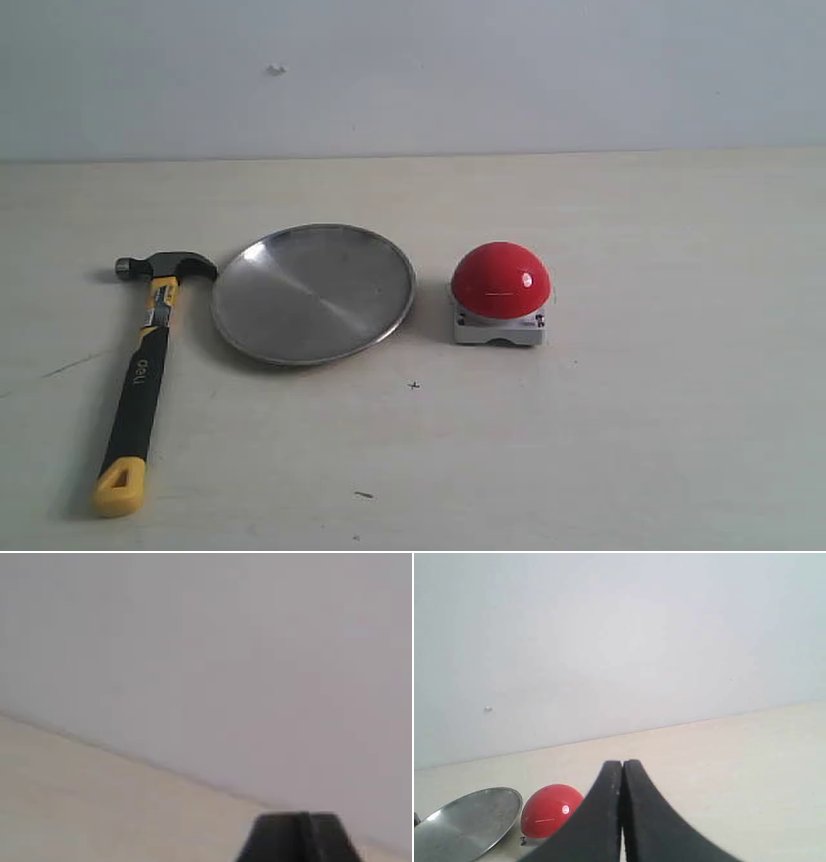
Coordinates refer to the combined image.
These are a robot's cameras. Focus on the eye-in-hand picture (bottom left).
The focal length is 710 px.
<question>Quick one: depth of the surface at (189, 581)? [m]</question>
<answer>Somewhere near 0.642 meters.</answer>
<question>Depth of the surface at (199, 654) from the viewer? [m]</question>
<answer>Approximately 0.668 meters.</answer>
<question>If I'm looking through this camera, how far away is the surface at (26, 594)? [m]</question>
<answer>Approximately 0.682 meters.</answer>
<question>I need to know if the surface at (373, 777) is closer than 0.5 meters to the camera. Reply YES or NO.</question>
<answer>NO</answer>
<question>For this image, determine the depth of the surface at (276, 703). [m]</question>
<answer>Depth: 0.670 meters.</answer>
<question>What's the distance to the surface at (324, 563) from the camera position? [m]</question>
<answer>0.610 meters or so.</answer>
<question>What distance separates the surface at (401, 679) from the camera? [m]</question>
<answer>I'd say 0.636 meters.</answer>
